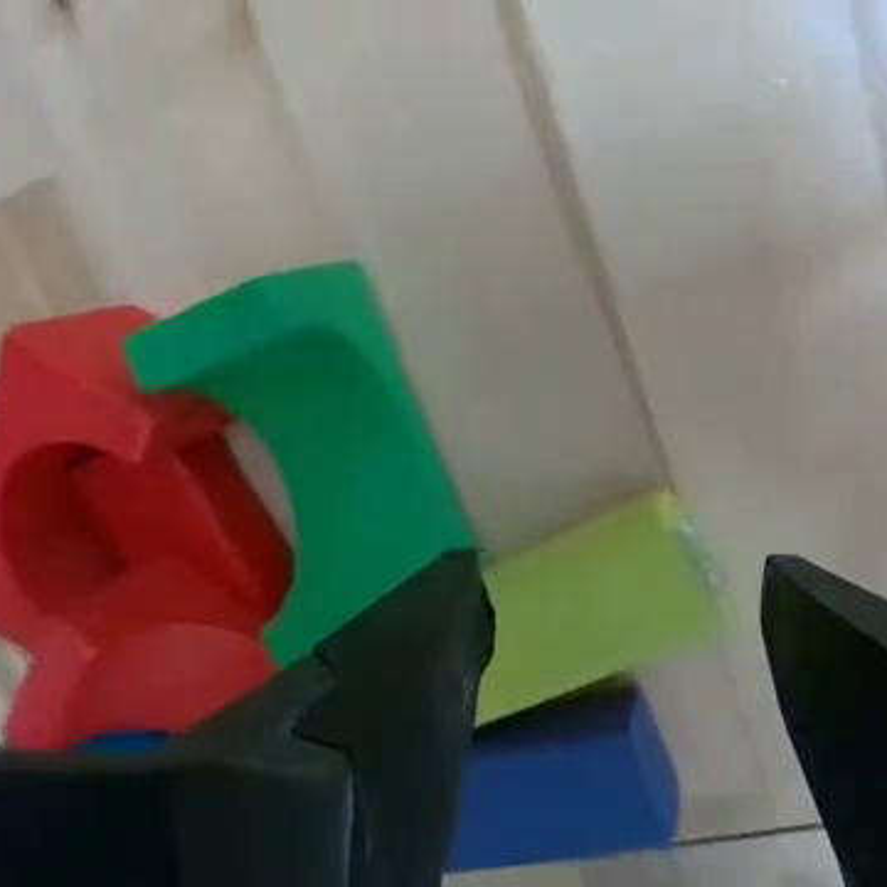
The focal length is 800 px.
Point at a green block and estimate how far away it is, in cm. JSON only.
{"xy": [602, 599], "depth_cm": 13.2}
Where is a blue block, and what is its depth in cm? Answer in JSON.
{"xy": [570, 777], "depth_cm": 14.4}
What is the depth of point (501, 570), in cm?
14.2
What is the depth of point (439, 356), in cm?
14.0
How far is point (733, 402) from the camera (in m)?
0.130
